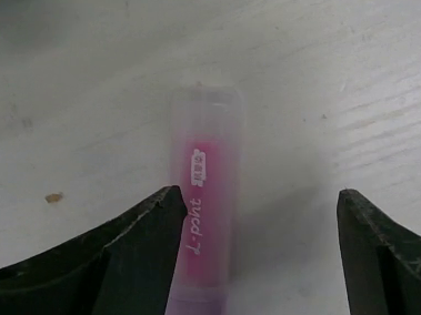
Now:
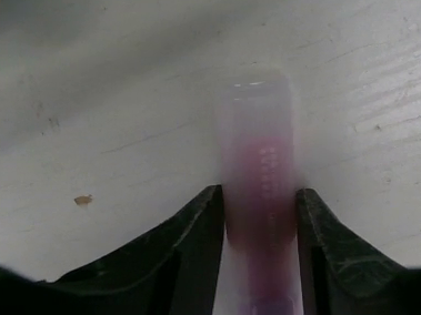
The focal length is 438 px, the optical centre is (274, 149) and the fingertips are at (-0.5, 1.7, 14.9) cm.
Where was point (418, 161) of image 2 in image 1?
[360, 146]
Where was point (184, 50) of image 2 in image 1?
[149, 54]
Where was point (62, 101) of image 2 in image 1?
[36, 103]
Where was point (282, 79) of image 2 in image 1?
[235, 78]
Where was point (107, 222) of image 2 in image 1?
[76, 219]
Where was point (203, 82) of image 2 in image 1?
[166, 83]
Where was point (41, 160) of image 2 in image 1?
[14, 160]
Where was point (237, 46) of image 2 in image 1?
[196, 48]
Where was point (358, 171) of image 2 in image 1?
[307, 157]
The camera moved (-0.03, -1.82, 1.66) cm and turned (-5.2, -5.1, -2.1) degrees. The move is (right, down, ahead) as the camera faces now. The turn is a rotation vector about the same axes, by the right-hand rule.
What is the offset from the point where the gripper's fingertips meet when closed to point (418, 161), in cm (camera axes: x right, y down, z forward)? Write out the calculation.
Same point in image 1: (360, 146)
Lens distortion: small
Without the rotation = (360, 146) rotated by (5.2, 5.1, 2.1) degrees = (403, 110)
Parallax in y = 110 - 161 = -51 px
Pixels from centre = 110 - 149 = -39 px
Depth = (focal length * move down - pixels from centre * move ahead) / parallax = (438 * (-1.82) - (-39) * 1.66) / (-51) = (-797.16 - (-64.74)) / (-51) = -732.42 / (-51) = 14.4 cm
Right of the camera = (x - centre x) * depth / focal length = (418 - 274) * 14.4 / 438 = 4.7 cm
Down from the camera = (y - centre y) * depth / focal length = (161 - 149) * 14.4 / 438 = 0.4 cm
Offset = (right, down, depth) - fingertips = (4.7, 0.4, 14.4) - (-0.5, 1.7, 14.9) = (5.2, -1.3, -0.5) cm
Between the fingers? no
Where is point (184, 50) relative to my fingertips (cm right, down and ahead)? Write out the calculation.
Same point in image 1: (149, 54)
Lens distortion: small
Without the rotation = (149, 54) rotated by (5.2, 5.1, 2.1) degrees = (192, 10)
Parallax in y = 10 - 50 = -40 px
Pixels from centre = 10 - 149 = -139 px
Depth = (focal length * move down - pixels from centre * move ahead) / parallax = (438 * (-1.82) - (-139) * 1.66) / (-40) = (-797.16 - (-230.74)) / (-40) = -566.42 / (-40) = 14.2 cm
Right of the camera = (x - centre x) * depth / focal length = (184 - 274) * 14.2 / 438 = -2.9 cm
Down from the camera = (y - centre y) * depth / focal length = (50 - 149) * 14.2 / 438 = -3.2 cm
Offset = (right, down, depth) - fingertips = (-2.9, -3.2, 14.2) - (-0.5, 1.7, 14.9) = (-2.4, -4.9, -0.7) cm
Between the fingers? no
